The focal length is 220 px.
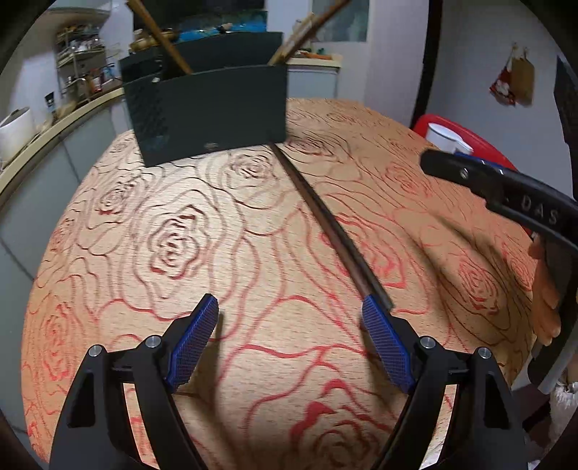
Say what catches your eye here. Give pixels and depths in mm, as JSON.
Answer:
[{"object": "dark utensil holder", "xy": [209, 108], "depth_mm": 227}]

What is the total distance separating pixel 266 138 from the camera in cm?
28.4

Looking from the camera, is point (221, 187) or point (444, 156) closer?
point (444, 156)

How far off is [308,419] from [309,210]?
6.30 inches

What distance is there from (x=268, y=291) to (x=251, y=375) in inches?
2.16

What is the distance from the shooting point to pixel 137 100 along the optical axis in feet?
0.603

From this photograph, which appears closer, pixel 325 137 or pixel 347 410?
pixel 347 410

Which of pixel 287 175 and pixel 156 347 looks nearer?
pixel 156 347

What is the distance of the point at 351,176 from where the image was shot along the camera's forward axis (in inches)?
9.38

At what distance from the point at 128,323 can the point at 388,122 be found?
21.72 inches

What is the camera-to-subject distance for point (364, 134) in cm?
34.0

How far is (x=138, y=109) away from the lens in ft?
0.633

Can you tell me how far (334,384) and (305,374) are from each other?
1.7 centimetres

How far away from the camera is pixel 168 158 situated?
260 millimetres

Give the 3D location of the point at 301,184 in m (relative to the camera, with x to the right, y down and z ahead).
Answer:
(0.013, -0.055, 0.216)

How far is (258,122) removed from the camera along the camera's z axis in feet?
0.858

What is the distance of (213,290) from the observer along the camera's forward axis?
140 mm

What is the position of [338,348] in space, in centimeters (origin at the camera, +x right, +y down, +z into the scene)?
(2.9, 6.3, 11.6)
